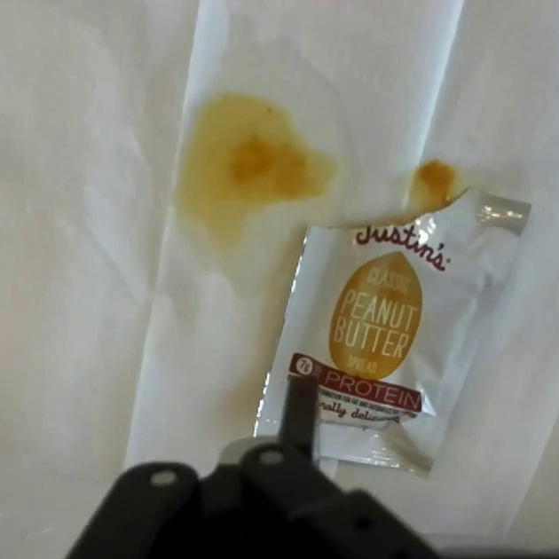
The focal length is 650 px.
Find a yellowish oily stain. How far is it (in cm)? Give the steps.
Pixel: (255, 167)
Opposite edges: (192, 219), (290, 123)
Apparent span = √((290 - 192)² + (219 - 123)²) = 137 px
Physical span ≈ 4.8 cm
Distance = focal length · physical span / apparent span = 650 · 4.8 / 137 = 22.8 cm
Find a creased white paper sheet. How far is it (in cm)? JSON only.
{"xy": [97, 335], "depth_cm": 24.6}
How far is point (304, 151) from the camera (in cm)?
22.5
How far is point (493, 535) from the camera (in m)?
0.286
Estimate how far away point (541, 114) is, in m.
0.223
